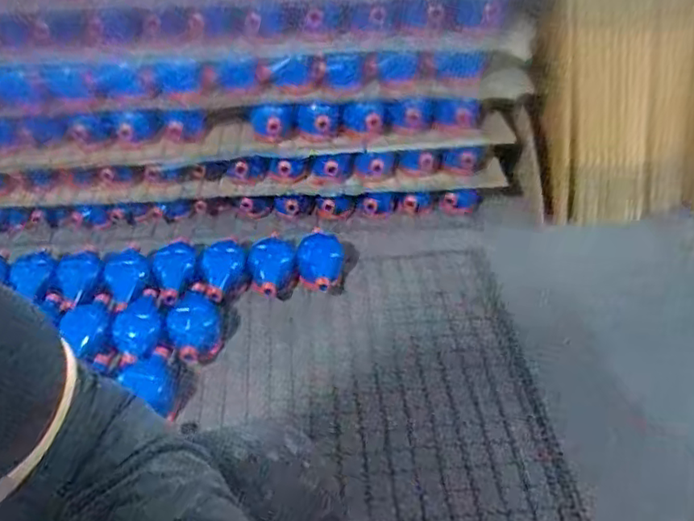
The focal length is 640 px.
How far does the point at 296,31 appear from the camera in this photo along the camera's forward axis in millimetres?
1084

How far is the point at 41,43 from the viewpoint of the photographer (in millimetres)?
1077

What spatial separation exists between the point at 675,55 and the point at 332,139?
0.585 metres

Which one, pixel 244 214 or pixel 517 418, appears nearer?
pixel 517 418

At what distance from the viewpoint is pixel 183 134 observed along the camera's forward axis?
1.195 meters

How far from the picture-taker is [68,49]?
1.092m

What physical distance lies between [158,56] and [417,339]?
0.661 m

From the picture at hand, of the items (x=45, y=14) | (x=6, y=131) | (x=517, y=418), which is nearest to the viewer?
(x=517, y=418)

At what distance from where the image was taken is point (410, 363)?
104.1 cm

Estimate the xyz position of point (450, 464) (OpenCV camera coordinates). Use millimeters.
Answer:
(142, 281, 893)

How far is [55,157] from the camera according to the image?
3.959ft

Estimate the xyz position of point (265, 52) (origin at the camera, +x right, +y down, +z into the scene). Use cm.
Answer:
(-13.9, -35.6, 109.2)

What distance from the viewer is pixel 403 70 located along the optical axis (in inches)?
46.91

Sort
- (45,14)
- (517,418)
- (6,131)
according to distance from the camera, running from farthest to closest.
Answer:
(6,131) > (45,14) > (517,418)

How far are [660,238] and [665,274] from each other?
0.273ft

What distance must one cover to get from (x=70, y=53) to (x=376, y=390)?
0.777 metres

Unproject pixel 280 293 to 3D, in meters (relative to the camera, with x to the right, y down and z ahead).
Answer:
(-0.121, 0.060, 1.153)

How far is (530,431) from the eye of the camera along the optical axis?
0.928 m

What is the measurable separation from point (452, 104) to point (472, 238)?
0.255m

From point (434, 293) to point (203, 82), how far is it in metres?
0.566

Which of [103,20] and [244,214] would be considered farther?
[244,214]

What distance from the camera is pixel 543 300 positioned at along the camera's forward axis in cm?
112.6

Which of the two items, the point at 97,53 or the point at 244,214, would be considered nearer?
the point at 97,53
